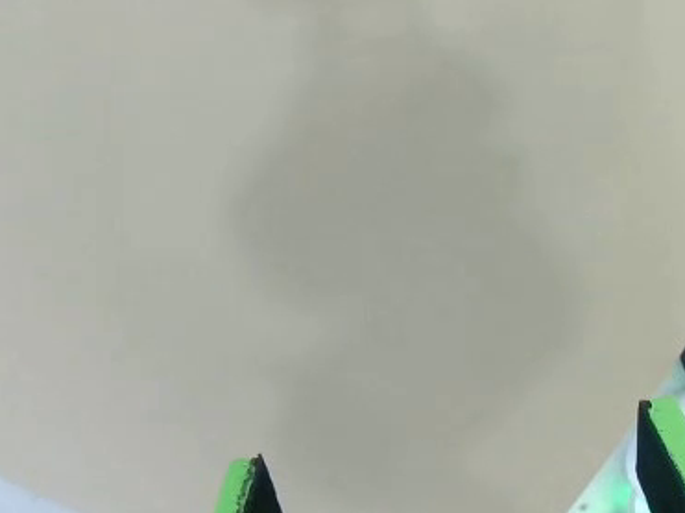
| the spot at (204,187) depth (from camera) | 379 mm. |
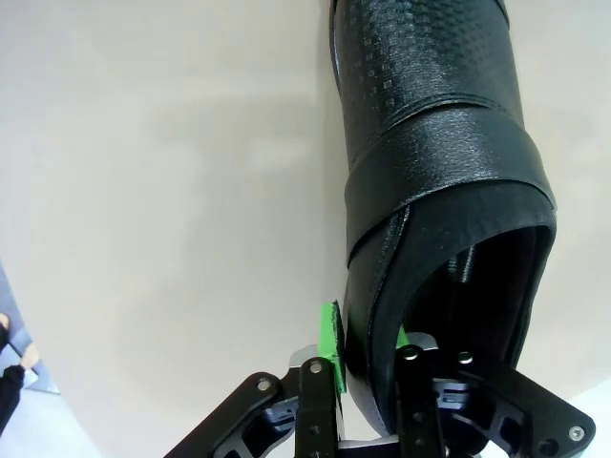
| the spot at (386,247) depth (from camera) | 90 mm. |
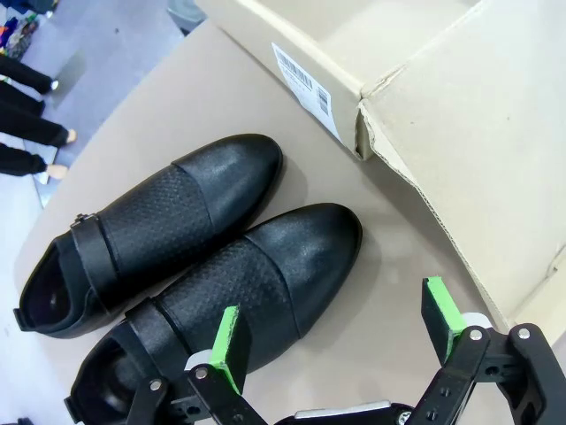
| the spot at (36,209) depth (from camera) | 1569 mm. |
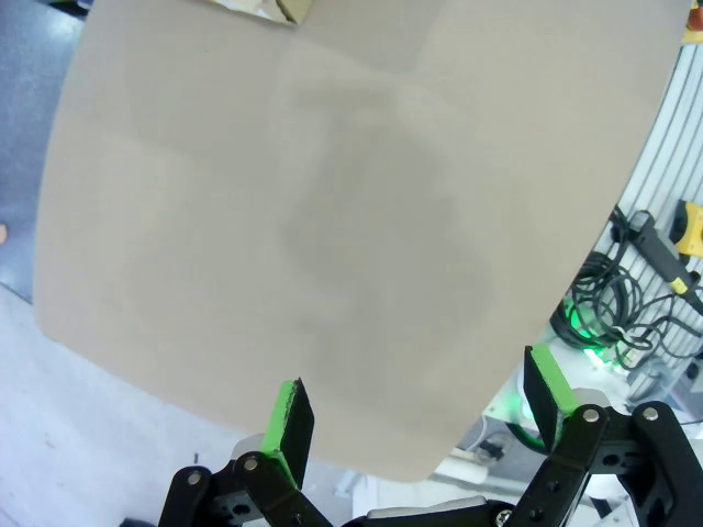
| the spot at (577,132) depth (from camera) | 340 mm. |
